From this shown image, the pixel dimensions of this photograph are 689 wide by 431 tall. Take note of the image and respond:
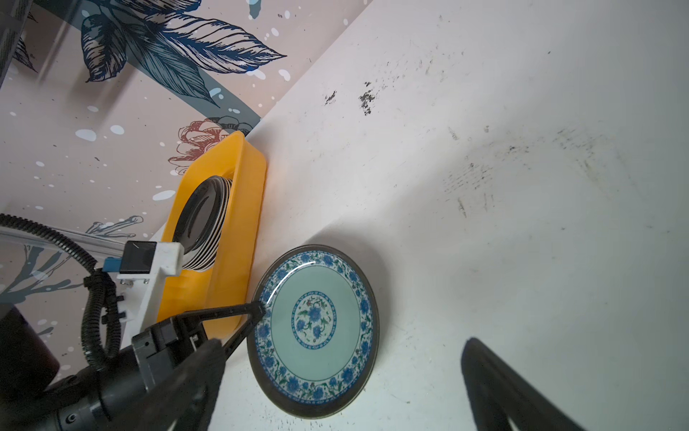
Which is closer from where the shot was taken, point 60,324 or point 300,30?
point 300,30

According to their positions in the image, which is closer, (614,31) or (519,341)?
(519,341)

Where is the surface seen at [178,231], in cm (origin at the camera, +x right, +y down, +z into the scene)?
(-34.3, 3.7, 50.0)

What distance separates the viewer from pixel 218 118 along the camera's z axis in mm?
580

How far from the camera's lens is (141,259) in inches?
9.27

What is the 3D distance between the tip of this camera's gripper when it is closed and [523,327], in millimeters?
171

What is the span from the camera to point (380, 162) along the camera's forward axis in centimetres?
32.3

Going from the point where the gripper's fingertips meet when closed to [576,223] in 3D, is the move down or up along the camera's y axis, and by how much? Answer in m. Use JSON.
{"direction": "up", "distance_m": 0.042}

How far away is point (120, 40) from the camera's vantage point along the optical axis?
43.8 centimetres

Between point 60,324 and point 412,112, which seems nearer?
point 412,112

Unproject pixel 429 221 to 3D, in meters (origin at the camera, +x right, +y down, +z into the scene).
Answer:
(0.091, 0.010, 0.258)

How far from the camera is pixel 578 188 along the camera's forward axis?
195 mm

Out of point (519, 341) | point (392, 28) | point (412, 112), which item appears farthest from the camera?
point (392, 28)

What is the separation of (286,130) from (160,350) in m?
0.40

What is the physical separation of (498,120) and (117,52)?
25.31 inches

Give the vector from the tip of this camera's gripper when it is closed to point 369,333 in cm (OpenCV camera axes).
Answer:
(2.6, 5.7, 13.5)

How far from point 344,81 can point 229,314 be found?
389 mm

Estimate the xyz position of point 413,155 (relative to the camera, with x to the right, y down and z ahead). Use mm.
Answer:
(86, -65, 297)

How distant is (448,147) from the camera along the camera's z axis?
27.3 centimetres

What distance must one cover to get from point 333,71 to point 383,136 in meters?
0.22

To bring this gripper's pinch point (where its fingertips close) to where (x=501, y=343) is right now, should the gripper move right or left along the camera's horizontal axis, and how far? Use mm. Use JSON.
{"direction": "right", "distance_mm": 126}

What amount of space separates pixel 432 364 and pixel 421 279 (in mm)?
69

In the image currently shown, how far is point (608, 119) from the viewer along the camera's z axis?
0.20m

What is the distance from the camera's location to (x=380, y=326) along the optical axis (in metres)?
0.25

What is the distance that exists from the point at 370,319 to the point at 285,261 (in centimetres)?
11.6

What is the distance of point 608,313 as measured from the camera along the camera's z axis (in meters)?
0.16

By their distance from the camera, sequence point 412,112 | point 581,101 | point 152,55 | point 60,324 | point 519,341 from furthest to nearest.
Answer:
point 60,324 → point 152,55 → point 412,112 → point 581,101 → point 519,341
